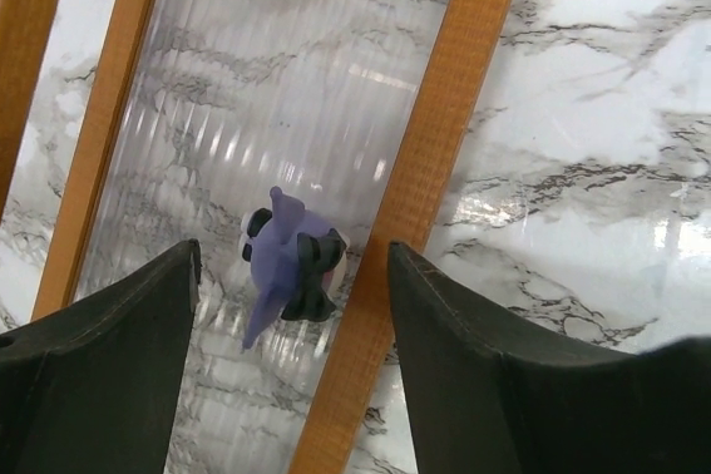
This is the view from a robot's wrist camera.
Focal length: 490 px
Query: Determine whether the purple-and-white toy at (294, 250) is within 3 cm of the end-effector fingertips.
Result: Yes
